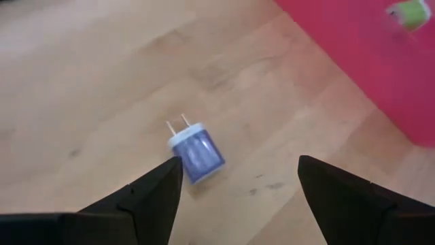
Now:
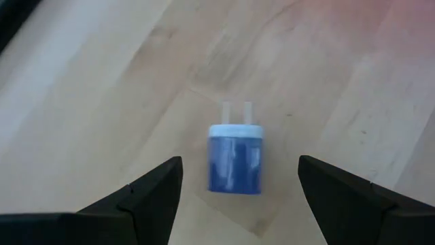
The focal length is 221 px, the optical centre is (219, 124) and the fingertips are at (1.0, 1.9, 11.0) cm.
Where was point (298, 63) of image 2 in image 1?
[264, 95]
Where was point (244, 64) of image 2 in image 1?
[229, 80]
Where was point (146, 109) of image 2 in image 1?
[147, 83]
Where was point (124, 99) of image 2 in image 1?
[132, 68]
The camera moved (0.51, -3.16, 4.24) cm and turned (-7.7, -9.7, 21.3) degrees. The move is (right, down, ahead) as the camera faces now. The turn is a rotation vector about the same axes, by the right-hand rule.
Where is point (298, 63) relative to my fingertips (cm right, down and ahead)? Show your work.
In image 1: (264, 95)
Lens distortion: small
Corrected for the turn = (264, 95) rotated by (7.7, 9.7, -21.3) degrees = (285, 40)
Parallax in y = 40 - 63 = -23 px
Pixels from centre = 40 - 124 = -84 px
Depth = (focal length * move down - pixels from centre * move ahead) / parallax = (221 * (-3.16) - (-84) * 4.24) / (-23) = (-698.36 - (-356.16)) / (-23) = -342.2 / (-23) = 14.9 cm
Right of the camera = (x - centre x) * depth / focal length = (298 - 219) * 14.9 / 221 = 5.3 cm
Down from the camera = (y - centre y) * depth / focal length = (63 - 124) * 14.9 / 221 = -4.1 cm
Offset = (right, down, depth) - fingertips = (5.3, -4.1, 14.9) - (1.0, 1.9, 11.0) = (4.3, -6.0, 3.9) cm
Is that point where the fingertips would close? no
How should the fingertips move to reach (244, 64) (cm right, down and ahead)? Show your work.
In image 1: (229, 80)
Lens distortion: small
Corrected for the turn = (229, 80) rotated by (7.7, 9.7, -21.3) degrees = (244, 40)
Parallax in y = 40 - 64 = -24 px
Pixels from centre = 40 - 124 = -84 px
Depth = (focal length * move down - pixels from centre * move ahead) / parallax = (221 * (-3.16) - (-84) * 4.24) / (-24) = (-698.36 - (-356.16)) / (-24) = -342.2 / (-24) = 14.3 cm
Right of the camera = (x - centre x) * depth / focal length = (244 - 219) * 14.3 / 221 = 1.6 cm
Down from the camera = (y - centre y) * depth / focal length = (64 - 124) * 14.3 / 221 = -3.9 cm
Offset = (right, down, depth) - fingertips = (1.6, -3.9, 14.3) - (1.0, 1.9, 11.0) = (0.6, -5.8, 3.3) cm
Is that point where the fingertips would close? no
